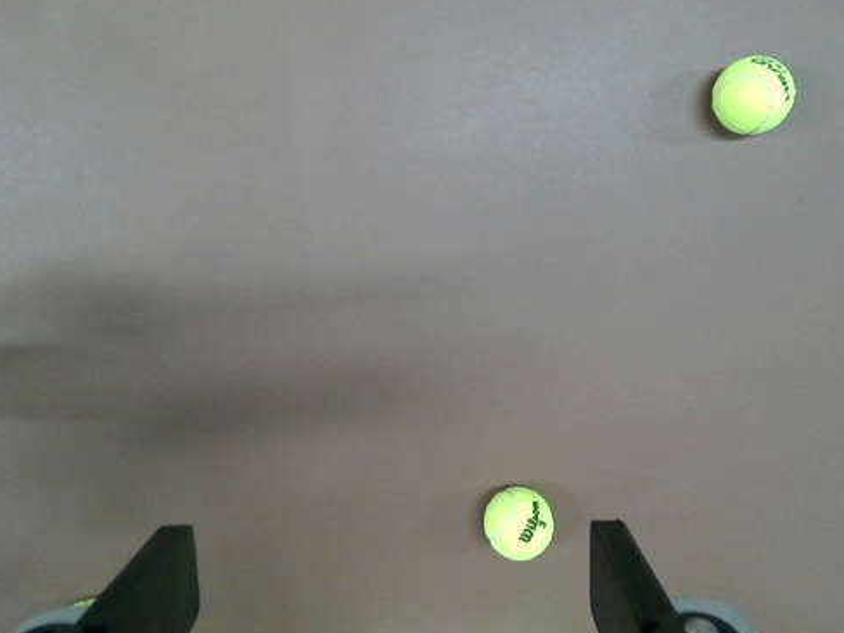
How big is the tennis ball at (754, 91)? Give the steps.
Physical span ≈ 6.6 cm
Edge pixels: (754, 56), (754, 134)
Span in the image = 134 − 56 = 78 px
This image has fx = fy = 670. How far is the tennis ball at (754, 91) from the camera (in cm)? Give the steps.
Depth = focal length × physical span / span in the image = 670 × 6.6 / 78 = 56.7 cm
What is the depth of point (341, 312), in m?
0.67
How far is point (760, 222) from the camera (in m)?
0.64
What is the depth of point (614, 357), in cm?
66.9
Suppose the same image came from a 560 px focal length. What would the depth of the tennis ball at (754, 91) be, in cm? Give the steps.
Depth = focal length × physical span / span in the image = 560 × 6.6 / 78 = 47.4 cm
